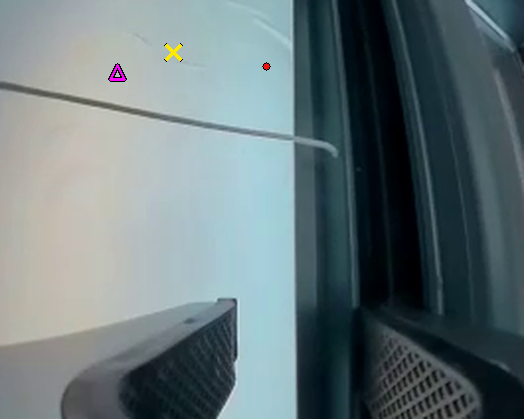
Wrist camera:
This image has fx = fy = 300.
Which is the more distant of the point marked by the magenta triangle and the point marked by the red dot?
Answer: point marked by the red dot
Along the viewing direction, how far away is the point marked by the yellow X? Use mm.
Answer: 169
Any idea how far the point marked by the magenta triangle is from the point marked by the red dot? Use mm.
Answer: 98
